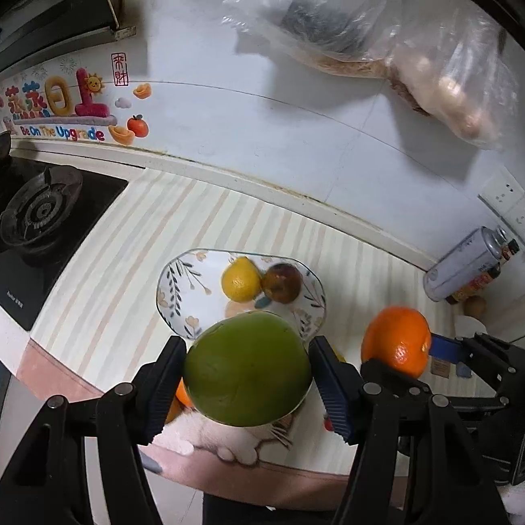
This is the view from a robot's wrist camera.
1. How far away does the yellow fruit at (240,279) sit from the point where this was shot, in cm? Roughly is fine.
Somewhere near 37 centimeters.
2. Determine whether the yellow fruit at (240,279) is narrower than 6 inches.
Yes
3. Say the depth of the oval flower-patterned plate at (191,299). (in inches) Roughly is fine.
The oval flower-patterned plate at (191,299) sits about 16 inches away.
